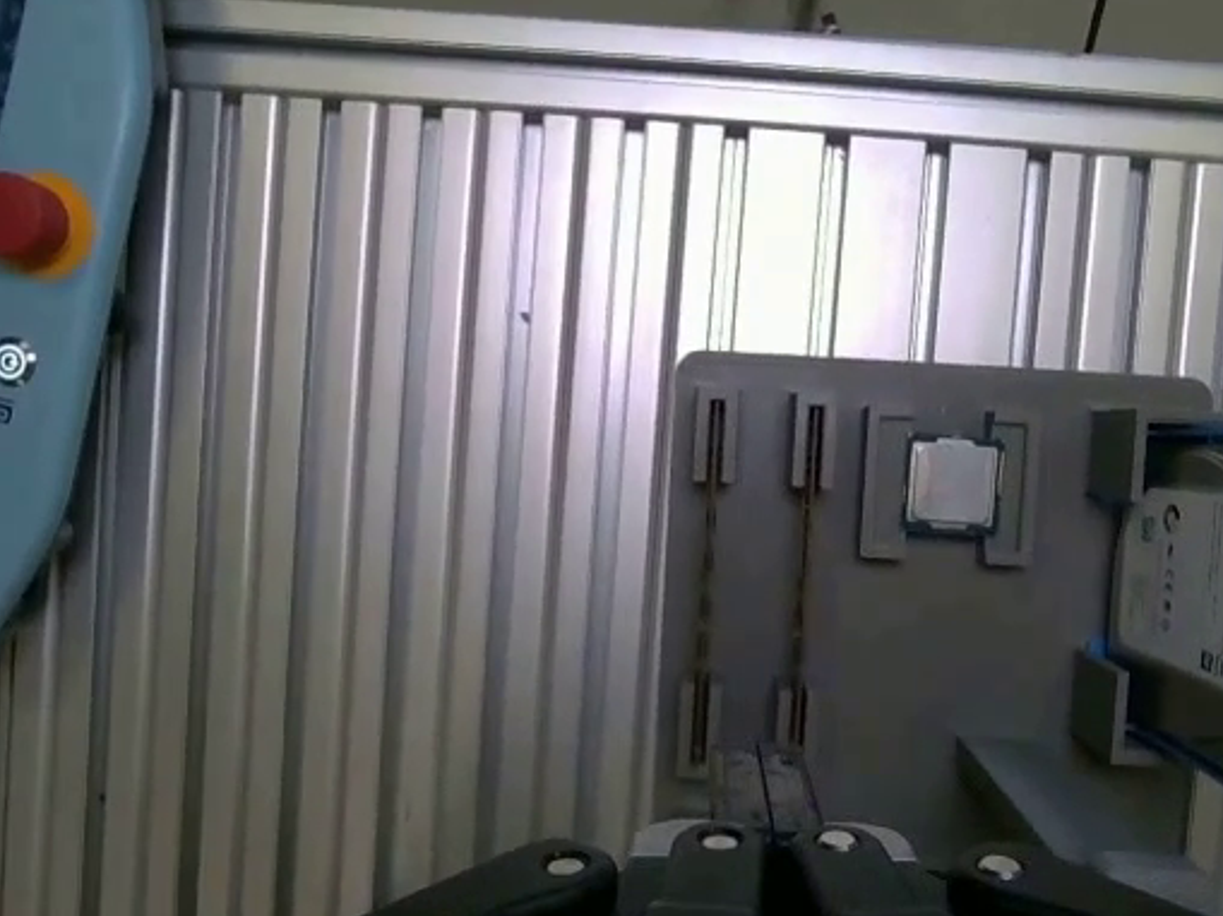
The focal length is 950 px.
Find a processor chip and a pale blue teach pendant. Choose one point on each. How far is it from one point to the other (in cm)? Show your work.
Processor chip: at (952, 484), depth ≈ 35.2 cm
Pale blue teach pendant: at (3, 251), depth ≈ 31.3 cm
Offset across the image ≈ 33.5 cm
Depth offset = 35.2 − 31.3 = 3.9 cm
Distance = √(offset across the image² + depth offset²) = √(33.5² + 3.9²) = 33.7 cm
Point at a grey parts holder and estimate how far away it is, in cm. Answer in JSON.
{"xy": [1048, 686], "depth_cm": 36.6}
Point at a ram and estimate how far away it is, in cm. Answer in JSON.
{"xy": [710, 587], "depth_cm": 36.5}
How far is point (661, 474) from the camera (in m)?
0.372
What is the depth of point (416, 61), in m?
0.368
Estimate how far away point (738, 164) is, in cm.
36.9
